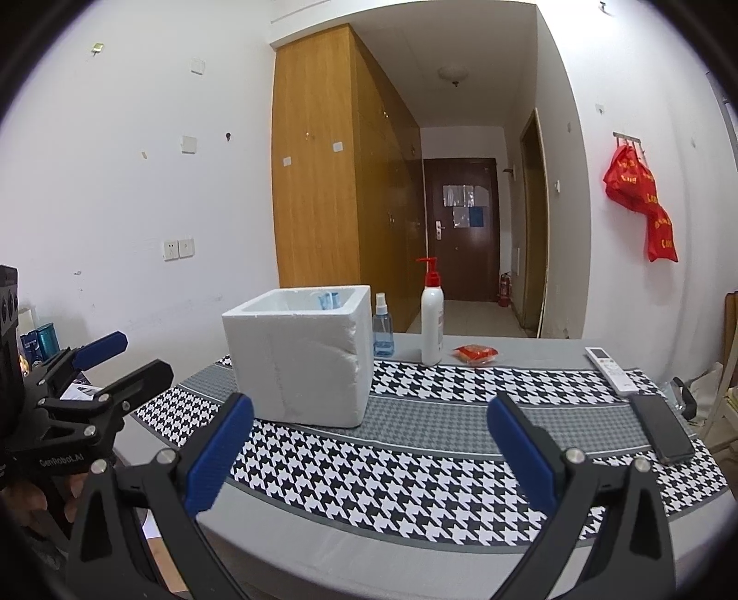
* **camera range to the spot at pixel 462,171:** 3.4 m
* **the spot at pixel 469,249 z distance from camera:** 3.7 m
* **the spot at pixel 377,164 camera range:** 1.8 m
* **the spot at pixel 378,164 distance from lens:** 1.8 m
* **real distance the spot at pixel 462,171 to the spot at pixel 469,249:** 1.1 m
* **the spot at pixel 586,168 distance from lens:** 1.0 m
